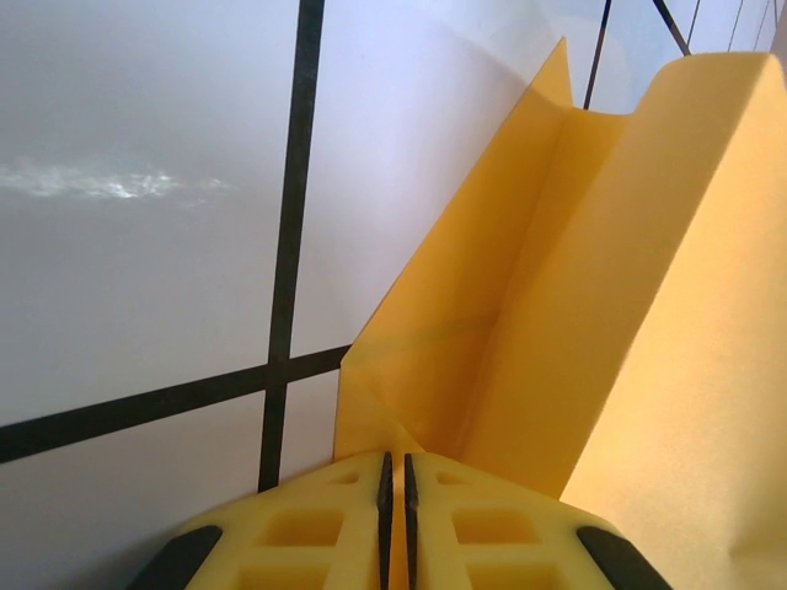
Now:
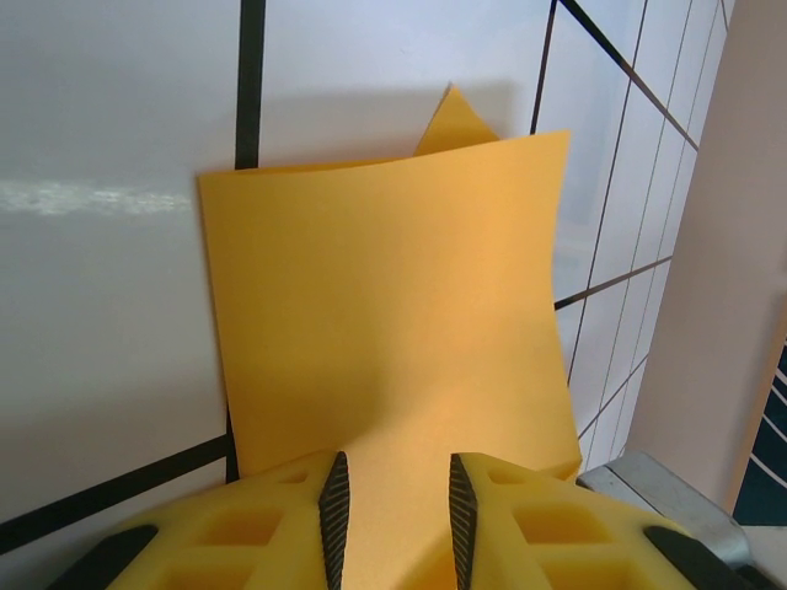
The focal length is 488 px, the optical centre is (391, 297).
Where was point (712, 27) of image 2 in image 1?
[764, 20]
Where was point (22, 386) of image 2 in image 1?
[49, 265]
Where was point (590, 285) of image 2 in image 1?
hidden
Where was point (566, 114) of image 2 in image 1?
[621, 82]
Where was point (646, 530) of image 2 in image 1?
on the gripper
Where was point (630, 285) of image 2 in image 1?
hidden
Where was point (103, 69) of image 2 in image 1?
out of view
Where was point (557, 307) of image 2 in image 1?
hidden
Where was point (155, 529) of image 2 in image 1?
on the gripper
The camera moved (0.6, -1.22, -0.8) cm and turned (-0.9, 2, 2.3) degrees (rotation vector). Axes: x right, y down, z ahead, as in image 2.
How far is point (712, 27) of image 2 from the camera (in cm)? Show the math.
Same point in image 1: (764, 20)
Lens distortion: small
Corrected for the turn = (764, 20) rotated by (0.9, -2, -2.3) degrees = (730, 3)
Shift in y = 3 - 27 = -24 px
Pixels from centre = 3 - 297 = -294 px
Depth = (focal length * move down - pixels from centre * move ahead) / shift = (488 * (-1.22) - (-294) * (-0.8)) / (-24) = (-595.36 - 235.2) / (-24) = -830.56 / (-24) = 34.6 cm
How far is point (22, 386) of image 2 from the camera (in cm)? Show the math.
Same point in image 1: (49, 265)
Lens distortion: small
Corrected for the turn = (49, 265) rotated by (0.9, -2, -2.3) degrees = (21, 271)
Shift in y = 271 - 386 = -115 px
Pixels from centre = 271 - 297 = -26 px
Depth = (focal length * move down - pixels from centre * move ahead) / shift = (488 * (-1.22) - (-26) * (-0.8)) / (-115) = (-595.36 - 20.8) / (-115) = -616.16 / (-115) = 5.4 cm
